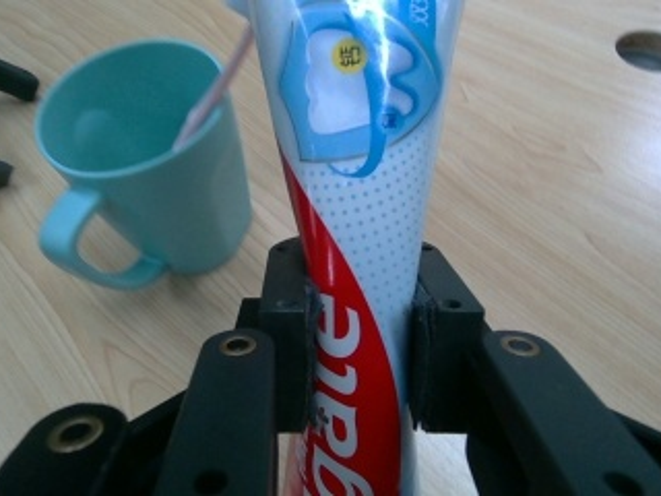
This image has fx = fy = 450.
Point x=34, y=331 sits 24.8 centimetres from the camera.
A straight line from point x=488, y=236 to point x=48, y=273 would be 26.6 centimetres long.
The photo places point x=193, y=102 at a depth of 23.5 centimetres.
In camera coordinates, point x=48, y=273 has a depth of 26.7 centimetres.
The distance from the camera to point x=567, y=317 is 23.9 centimetres.
The photo places point x=647, y=230 at a depth of 26.4 centimetres.
The z-distance from the camera to point x=389, y=325 is 8.0 centimetres.
